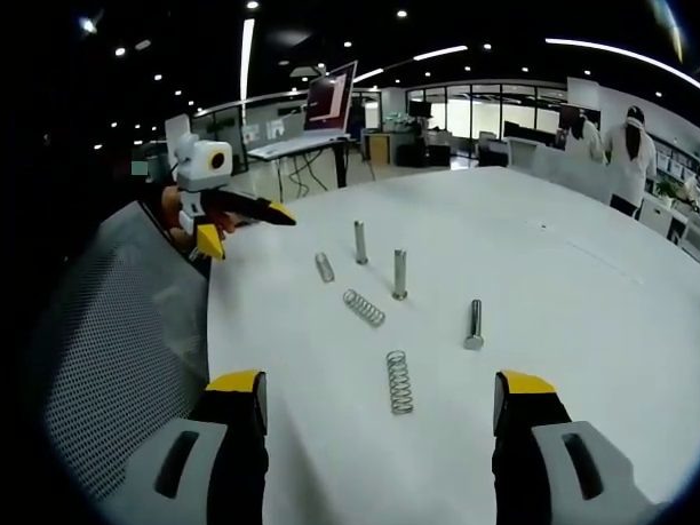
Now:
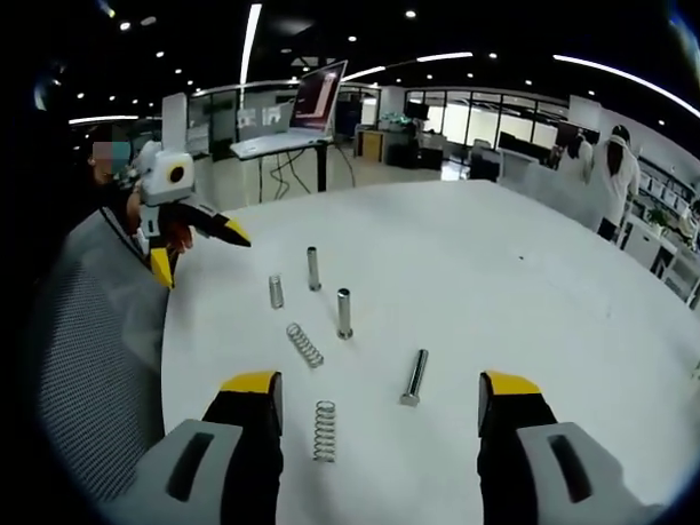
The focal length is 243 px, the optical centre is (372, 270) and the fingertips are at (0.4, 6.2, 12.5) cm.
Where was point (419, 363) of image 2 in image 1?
[475, 311]
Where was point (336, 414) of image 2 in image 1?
[406, 363]
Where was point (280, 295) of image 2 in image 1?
[330, 270]
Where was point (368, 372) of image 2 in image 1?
[429, 324]
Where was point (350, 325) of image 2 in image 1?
[405, 286]
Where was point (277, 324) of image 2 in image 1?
[331, 294]
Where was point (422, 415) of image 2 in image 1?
[487, 356]
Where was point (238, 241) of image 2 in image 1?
[283, 221]
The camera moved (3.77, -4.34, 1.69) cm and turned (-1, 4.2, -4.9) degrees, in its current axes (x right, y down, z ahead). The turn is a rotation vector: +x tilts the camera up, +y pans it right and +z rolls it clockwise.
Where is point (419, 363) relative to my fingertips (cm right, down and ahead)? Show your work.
Match in image 1: (475, 311)
Lens distortion: small
Without the rotation = (475, 311) rotated by (1, -4.2, 4.9) degrees = (451, 313)
Parallax in y = 313 − 363 = -50 px
Pixels from centre = 313 − 270 = 43 px
Depth = (focal length × move down − pixels from centre × move ahead) ÷ parallax = (243 × (-4.34) − 43 × 1.69) ÷ (-50) = (-1054.62 − 72.67) ÷ (-50) = -1127.29 ÷ (-50) = 22.5 cm
Right of the camera ≈ 4.6 cm
Down from the camera ≈ 9.1 cm
Offset = (right, down, depth) − fingertips = (4.6, 9.1, 22.5) − (0.4, 6.2, 12.5) = (4.2, 2.9, 10.0) cm
Between the fingers? no
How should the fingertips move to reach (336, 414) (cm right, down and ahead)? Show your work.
Match in image 1: (406, 363)
Lens distortion: too large to triangulate
Depth ≈ 17.7 cm
Right of the camera ≈ -3.0 cm
Down from the camera ≈ 12.1 cm
Offset = (right, down, depth) − fingertips = (-3.0, 12.1, 17.7) − (0.4, 6.2, 12.5) = (-3.4, 5.9, 5.2) cm
Between the fingers? no
